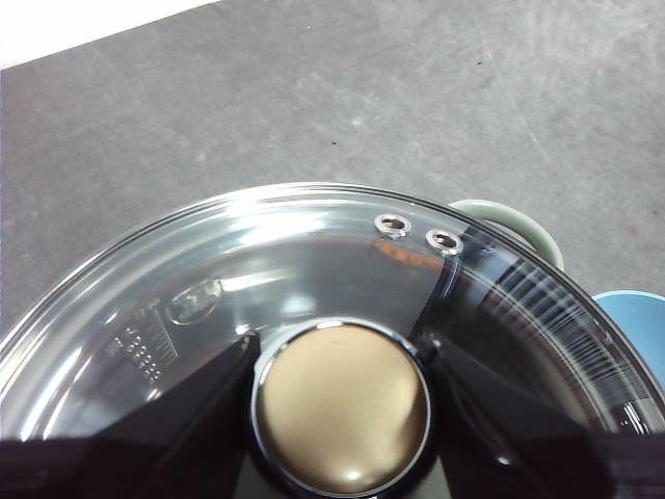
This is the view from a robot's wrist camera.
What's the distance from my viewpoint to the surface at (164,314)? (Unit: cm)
roughly 17 centimetres
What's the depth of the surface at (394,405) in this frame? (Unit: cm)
roughly 10 centimetres
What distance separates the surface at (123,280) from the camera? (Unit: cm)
roughly 17 centimetres
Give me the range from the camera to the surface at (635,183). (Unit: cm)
roughly 44 centimetres
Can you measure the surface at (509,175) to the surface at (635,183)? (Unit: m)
roughly 0.12 metres
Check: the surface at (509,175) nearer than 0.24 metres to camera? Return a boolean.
false
